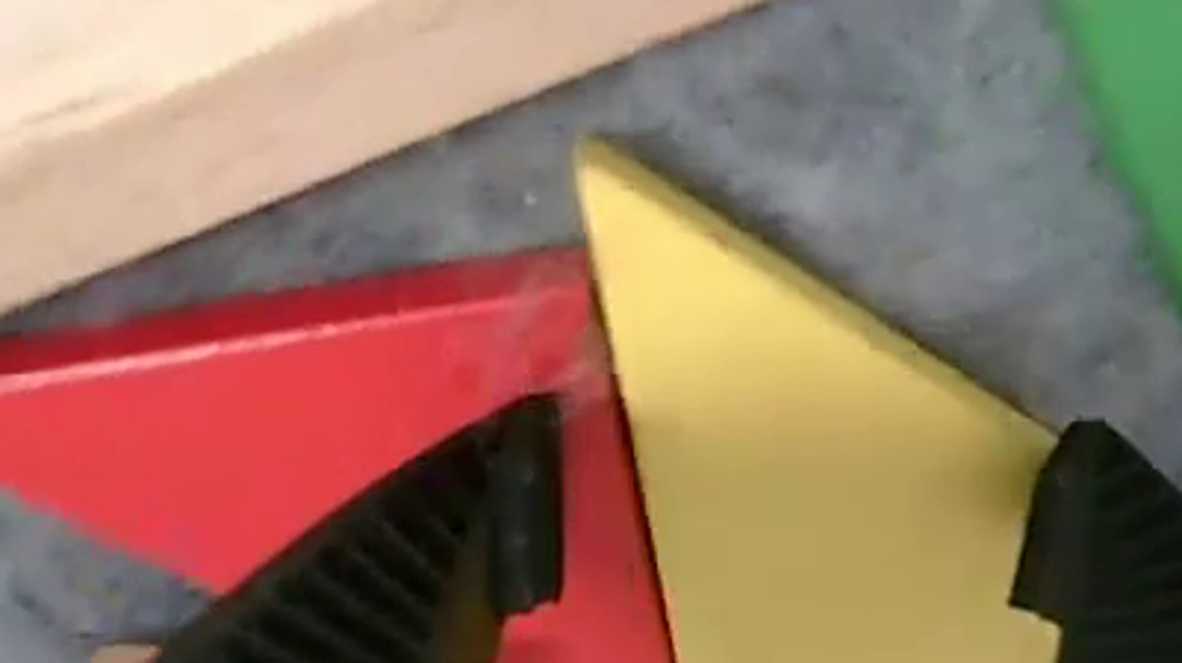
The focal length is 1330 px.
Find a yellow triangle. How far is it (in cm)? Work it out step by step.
Location: (832, 481)
Opposite edges: (657, 546), (1035, 468)
Size in pixels = sqrt((1035 - 657)^2 + (546 - 468)^2) = 386 px
True size: about 3.7 cm
Depth = focal length * true size / size in pixels = 1330 * 3.7 / 386 = 12.7 cm
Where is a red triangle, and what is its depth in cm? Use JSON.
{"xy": [204, 431], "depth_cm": 12.3}
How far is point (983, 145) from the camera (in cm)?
11.9
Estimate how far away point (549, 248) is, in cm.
12.3
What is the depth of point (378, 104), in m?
0.108
